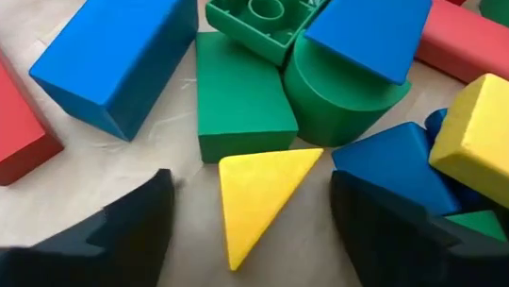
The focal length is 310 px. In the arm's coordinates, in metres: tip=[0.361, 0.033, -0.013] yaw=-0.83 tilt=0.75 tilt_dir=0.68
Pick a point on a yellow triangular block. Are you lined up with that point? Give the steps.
Yellow triangular block: at (261, 194)
Spot straight below the gripper: (251, 190)
Error right in the picture: about -0.001 m
Error up in the picture: about -0.007 m
Picture right, in the arm's axes = (cos(yaw), sin(yaw)) = (cos(-0.83), sin(-0.83)) = (0.675, -0.738)
Picture up, in the arm's axes = (-sin(yaw), cos(yaw)) = (0.738, 0.675)
Move = error right * picture right + error up * picture up = -0.001 * (0.675, -0.738) + (-0.007) * (0.738, 0.675) = (-0.006, -0.004) m
Target = tip + move = (0.361, 0.033) + (-0.006, -0.004) = (0.355, 0.029) m
Distance to move = sqrt((-0.006)^2 + (-0.004)^2) = 0.007 m
Lined up (within 0.02 m)? 0.007 < 0.02, so yes
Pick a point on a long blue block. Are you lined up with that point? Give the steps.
Long blue block: at (117, 44)
Spot straight below the gripper: (251, 190)
Error right in the picture: about -0.045 m
Error up in the picture: about 0.038 m
Picture right, in the arm's axes = (cos(yaw), sin(yaw)) = (cos(-0.83), sin(-0.83)) = (0.675, -0.738)
Picture up, in the arm's axes = (-sin(yaw), cos(yaw)) = (0.738, 0.675)
Move = error right * picture right + error up * picture up = -0.045 * (0.675, -0.738) + 0.038 * (0.738, 0.675) = (-0.002, 0.059) m
Target = tip + move = (0.361, 0.033) + (-0.002, 0.059) = (0.359, 0.092) m
Distance to move = sqrt((-0.002)^2 + 0.059^2) = 0.059 m
Lined up (within 0.02 m)? 0.059 >= 0.02, so no
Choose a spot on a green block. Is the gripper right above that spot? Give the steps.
Green block: at (239, 96)
Spot straight below the gripper: (251, 190)
Error right in the picture: about -0.005 m
Error up in the picture: about 0.027 m
Picture right, in the arm's axes = (cos(yaw), sin(yaw)) = (cos(-0.83), sin(-0.83)) = (0.675, -0.738)
Picture up, in the arm's axes = (-sin(yaw), cos(yaw)) = (0.738, 0.675)
Move = error right * picture right + error up * picture up = -0.005 * (0.675, -0.738) + 0.027 * (0.738, 0.675) = (0.017, 0.022) m
Target = tip + move = (0.361, 0.033) + (0.017, 0.022) = (0.378, 0.055) m
Distance to move = sqrt(0.017^2 + 0.022^2) = 0.028 m
Lined up (within 0.02 m)? 0.028 >= 0.02, so no
